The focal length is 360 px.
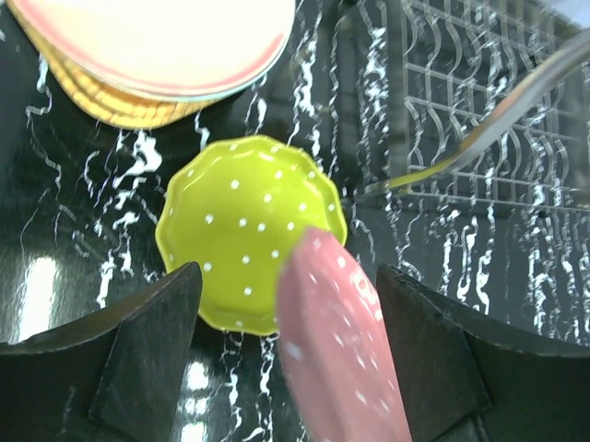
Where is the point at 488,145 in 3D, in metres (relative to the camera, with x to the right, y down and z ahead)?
(0.153, -0.063, 0.285)

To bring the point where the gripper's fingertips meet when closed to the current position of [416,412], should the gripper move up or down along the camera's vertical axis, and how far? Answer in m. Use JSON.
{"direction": "down", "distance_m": 0.036}

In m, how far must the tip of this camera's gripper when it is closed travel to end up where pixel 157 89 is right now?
0.19

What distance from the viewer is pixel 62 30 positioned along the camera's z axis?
0.24 m

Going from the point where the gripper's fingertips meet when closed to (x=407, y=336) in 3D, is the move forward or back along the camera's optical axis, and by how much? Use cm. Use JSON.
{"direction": "back", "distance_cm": 3.7}

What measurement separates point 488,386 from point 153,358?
0.08 metres

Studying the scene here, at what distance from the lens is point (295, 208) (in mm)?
389

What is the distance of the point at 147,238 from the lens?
0.33 meters

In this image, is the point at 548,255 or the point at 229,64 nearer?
the point at 229,64

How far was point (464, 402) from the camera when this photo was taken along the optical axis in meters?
0.08

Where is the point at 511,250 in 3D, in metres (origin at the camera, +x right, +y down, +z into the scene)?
(0.335, 0.041, 0.555)

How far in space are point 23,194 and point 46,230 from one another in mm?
34

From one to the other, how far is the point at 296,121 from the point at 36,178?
257mm

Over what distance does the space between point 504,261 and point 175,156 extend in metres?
0.50

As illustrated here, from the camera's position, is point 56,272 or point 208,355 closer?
point 56,272

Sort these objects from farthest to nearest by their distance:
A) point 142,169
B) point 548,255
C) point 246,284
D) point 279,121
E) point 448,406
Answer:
point 548,255 > point 279,121 > point 246,284 > point 142,169 > point 448,406

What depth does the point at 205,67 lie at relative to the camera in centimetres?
27.3

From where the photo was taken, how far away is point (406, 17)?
49.4cm

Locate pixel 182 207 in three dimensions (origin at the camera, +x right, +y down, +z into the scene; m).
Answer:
(-0.107, -0.016, 0.336)

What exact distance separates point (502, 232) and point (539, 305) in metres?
0.14

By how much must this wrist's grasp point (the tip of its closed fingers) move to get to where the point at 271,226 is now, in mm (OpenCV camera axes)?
(-24, -17, 226)

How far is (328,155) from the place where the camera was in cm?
42.4

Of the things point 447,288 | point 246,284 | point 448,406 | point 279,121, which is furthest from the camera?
point 447,288

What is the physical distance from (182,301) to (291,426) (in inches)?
12.75

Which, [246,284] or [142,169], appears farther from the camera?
[246,284]

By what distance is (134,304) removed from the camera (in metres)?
0.10

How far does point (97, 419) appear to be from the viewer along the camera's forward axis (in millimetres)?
70
